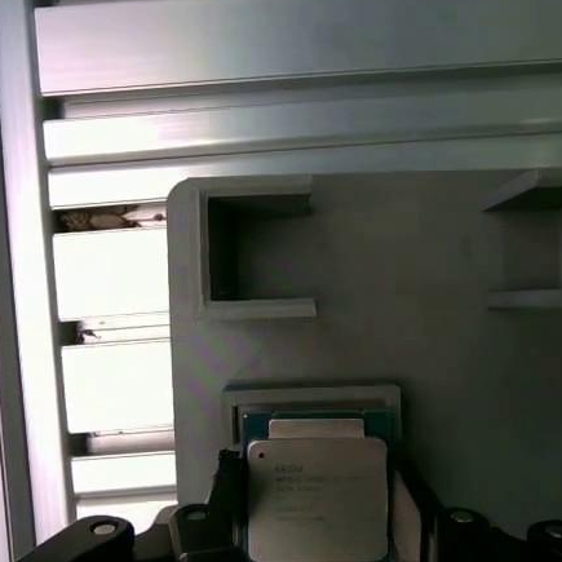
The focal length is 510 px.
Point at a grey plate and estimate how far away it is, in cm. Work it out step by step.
Pixel: (315, 489)
Edge pixels: (249, 500), (386, 500)
Size in the image = 386 - 249 = 137 px
Physical size ≈ 4.1 cm
Depth = focal length * physical size / size in the image = 510 * 4.1 / 137 = 15.3 cm
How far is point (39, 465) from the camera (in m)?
0.179
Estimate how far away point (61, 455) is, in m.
0.179
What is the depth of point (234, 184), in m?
0.137
